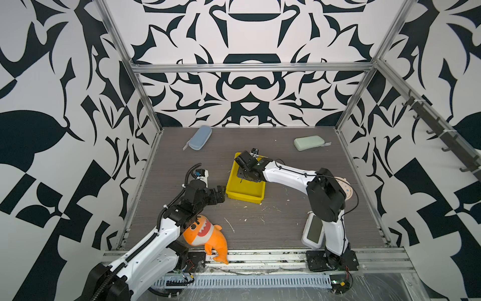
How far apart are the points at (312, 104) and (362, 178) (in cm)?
50.7
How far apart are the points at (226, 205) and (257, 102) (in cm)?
61.4
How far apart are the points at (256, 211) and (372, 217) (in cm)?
53.7
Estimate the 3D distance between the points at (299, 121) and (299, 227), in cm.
67.9
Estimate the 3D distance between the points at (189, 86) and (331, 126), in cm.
94.4
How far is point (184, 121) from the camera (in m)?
1.247
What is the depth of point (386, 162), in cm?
87.6
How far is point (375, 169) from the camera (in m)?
0.946
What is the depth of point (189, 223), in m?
0.606
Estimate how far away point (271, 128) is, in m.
1.279
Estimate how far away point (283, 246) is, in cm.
79.6
